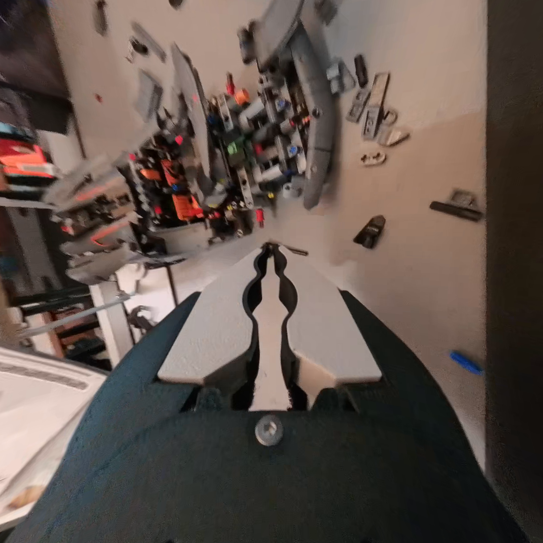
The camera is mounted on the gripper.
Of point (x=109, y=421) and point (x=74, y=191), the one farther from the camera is point (x=74, y=191).
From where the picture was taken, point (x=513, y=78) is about 9.8 cm away.
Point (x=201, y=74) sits 21.0 cm from the camera.
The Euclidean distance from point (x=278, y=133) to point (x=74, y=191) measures 21.4 cm.
